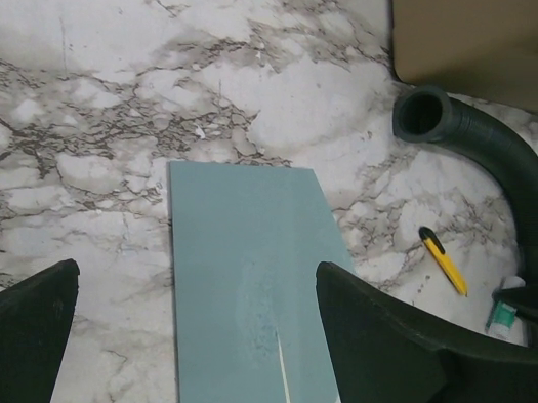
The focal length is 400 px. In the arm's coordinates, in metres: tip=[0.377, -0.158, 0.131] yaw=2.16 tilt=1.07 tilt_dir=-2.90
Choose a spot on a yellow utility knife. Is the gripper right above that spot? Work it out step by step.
Yellow utility knife: at (430, 241)
Where the gripper would land: (105, 265)
Error right in the image ≈ 0.336 m
Error up in the image ≈ 0.020 m
Image right, in the arm's axes = (cos(yaw), sin(yaw)) = (cos(2.16), sin(2.16)) = (-0.556, 0.831)
Image up, in the arm's axes = (-sin(yaw), cos(yaw)) = (-0.831, -0.556)
Move = error right × image right + error up × image up = 0.336 × (-0.556, 0.831) + 0.020 × (-0.831, -0.556) = (-0.203, 0.268) m
Target = tip + move = (0.377, -0.158) + (-0.203, 0.268) = (0.174, 0.110) m
Length of the move = √((-0.203)² + 0.268²) = 0.336 m
Lined up (within 0.02 m)? 0.336 ≥ 0.02, so no
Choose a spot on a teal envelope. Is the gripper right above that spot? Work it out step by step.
Teal envelope: at (255, 230)
Where the gripper would land: (105, 265)
Error right in the image ≈ 0.114 m
Error up in the image ≈ 0.025 m
Image right, in the arm's axes = (cos(yaw), sin(yaw)) = (cos(2.16), sin(2.16)) = (-0.556, 0.831)
Image up, in the arm's axes = (-sin(yaw), cos(yaw)) = (-0.831, -0.556)
Move = error right × image right + error up × image up = 0.114 × (-0.556, 0.831) + 0.025 × (-0.831, -0.556) = (-0.084, 0.081) m
Target = tip + move = (0.377, -0.158) + (-0.084, 0.081) = (0.293, -0.077) m
Length of the move = √((-0.084)² + 0.081²) = 0.117 m
Lined up (within 0.02 m)? 0.117 ≥ 0.02, so no
